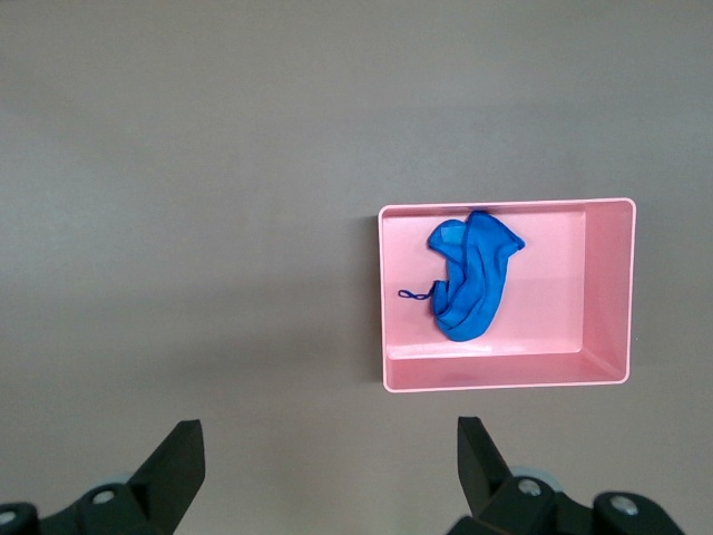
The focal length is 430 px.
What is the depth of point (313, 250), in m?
0.634
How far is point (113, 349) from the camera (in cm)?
65.5
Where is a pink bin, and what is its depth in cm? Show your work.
Location: (607, 290)
Edges: (381, 299), (631, 291)
Span in pixels = √((631 - 381)² + (299 - 291)²) = 250 px
True span ≈ 33.1 cm
Depth = focal length × true span / span in pixels = 430 × 33.1 / 250 = 56.9 cm
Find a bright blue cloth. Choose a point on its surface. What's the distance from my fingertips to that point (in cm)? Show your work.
Where the fingertips would meet: at (330, 426), depth ≈ 16.4 cm
Bright blue cloth: at (468, 279), depth ≈ 61.6 cm
Forward = object depth - fingertip depth = 61.6 - 16.4 = 45.2 cm
Right of the fingertips ≈ 16.7 cm
Down from the fingertips ≈ -4.6 cm
Total distance = √(forward² + right² + down²) = √(45.2² + 16.7² + (-4.6)²) = 48.4 cm
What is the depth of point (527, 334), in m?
0.651
